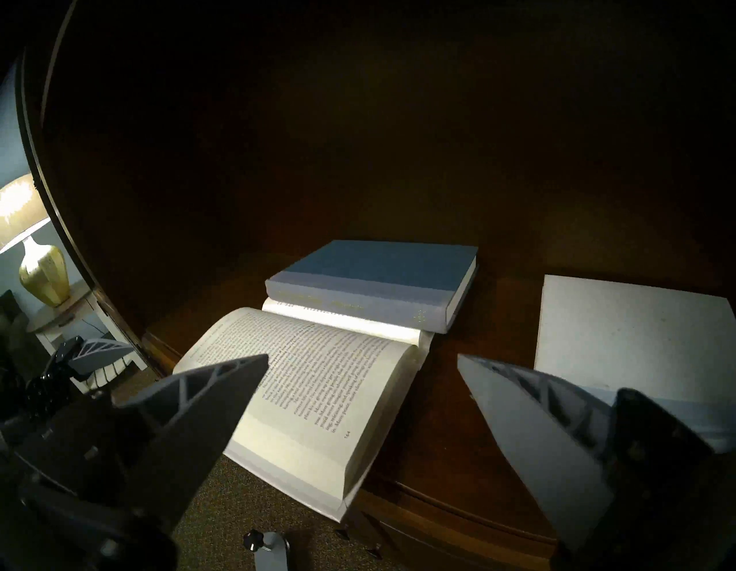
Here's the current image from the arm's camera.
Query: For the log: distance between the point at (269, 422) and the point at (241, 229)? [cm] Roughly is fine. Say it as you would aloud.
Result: Fifty-two centimetres.
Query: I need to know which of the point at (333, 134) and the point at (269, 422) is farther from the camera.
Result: The point at (333, 134).
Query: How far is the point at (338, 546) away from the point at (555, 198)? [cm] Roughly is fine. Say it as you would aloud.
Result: One hundred three centimetres.
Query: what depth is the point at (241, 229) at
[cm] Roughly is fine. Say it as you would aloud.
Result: Sixty-three centimetres.
